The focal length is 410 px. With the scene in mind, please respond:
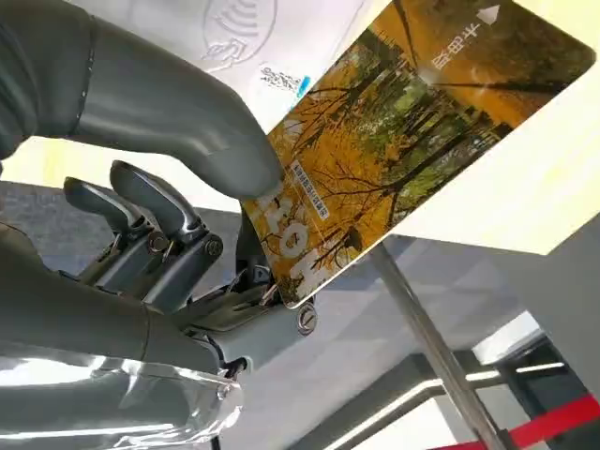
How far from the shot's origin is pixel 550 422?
103.9 centimetres

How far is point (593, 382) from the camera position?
779mm

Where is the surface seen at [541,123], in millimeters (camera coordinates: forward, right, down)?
(295, 170, -72)

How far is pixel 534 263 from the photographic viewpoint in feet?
3.045

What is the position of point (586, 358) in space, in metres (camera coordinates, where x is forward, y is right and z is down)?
(0.801, 0.546, 0.256)

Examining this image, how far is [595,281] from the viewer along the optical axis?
0.839 meters

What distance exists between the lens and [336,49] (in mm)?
173

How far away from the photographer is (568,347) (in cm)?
82.6

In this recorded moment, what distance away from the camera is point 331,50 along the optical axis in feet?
0.565

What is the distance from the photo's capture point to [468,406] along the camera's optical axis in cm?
112.2

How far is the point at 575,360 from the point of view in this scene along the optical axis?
0.812 metres
